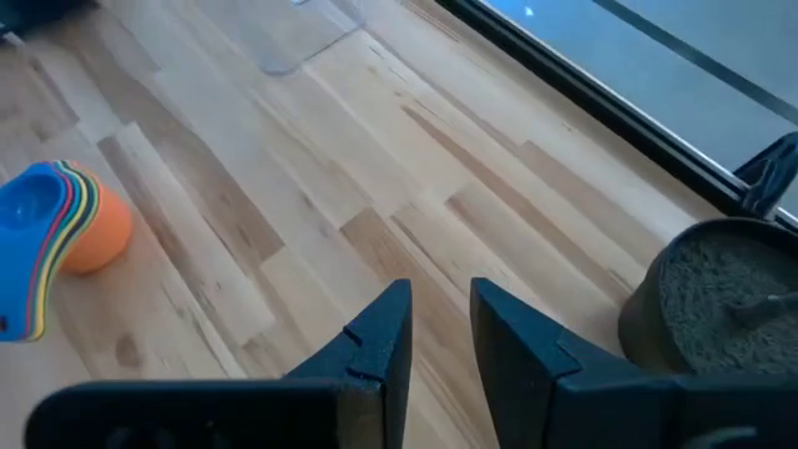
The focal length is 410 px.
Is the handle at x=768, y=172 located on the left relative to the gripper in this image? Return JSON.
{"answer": false}

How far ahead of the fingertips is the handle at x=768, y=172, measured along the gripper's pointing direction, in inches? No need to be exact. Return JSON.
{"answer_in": 10}

